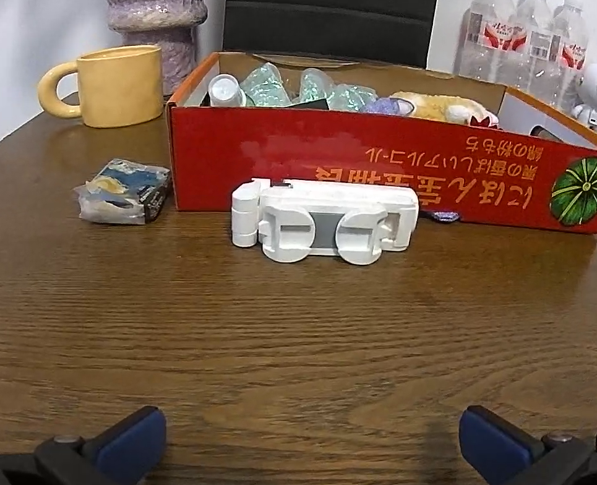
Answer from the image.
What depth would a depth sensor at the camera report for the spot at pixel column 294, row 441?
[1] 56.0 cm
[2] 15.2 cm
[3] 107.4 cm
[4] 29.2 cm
2
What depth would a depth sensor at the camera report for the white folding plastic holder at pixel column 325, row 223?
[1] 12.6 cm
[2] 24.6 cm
2
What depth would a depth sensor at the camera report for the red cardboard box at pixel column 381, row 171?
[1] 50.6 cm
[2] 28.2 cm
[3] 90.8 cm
2
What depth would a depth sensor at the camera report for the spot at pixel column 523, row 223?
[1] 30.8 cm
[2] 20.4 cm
1
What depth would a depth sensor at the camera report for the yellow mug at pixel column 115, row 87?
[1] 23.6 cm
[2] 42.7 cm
2
